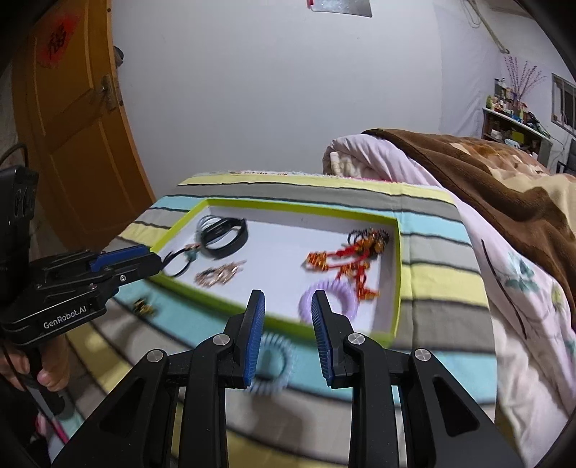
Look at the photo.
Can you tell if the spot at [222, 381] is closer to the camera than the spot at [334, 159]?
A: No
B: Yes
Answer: B
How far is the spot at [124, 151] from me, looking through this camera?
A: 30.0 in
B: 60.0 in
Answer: A
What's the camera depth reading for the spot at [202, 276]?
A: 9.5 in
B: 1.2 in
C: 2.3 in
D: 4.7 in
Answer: A
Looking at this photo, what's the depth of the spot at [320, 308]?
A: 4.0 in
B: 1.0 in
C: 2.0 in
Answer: A
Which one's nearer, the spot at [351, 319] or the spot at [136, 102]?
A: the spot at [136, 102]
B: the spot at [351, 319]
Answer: B
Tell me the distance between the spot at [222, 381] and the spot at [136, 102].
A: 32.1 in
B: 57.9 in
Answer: B
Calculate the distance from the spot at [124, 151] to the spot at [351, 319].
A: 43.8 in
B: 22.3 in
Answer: A
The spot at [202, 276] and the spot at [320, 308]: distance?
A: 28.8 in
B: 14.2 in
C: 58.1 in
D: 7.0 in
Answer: D
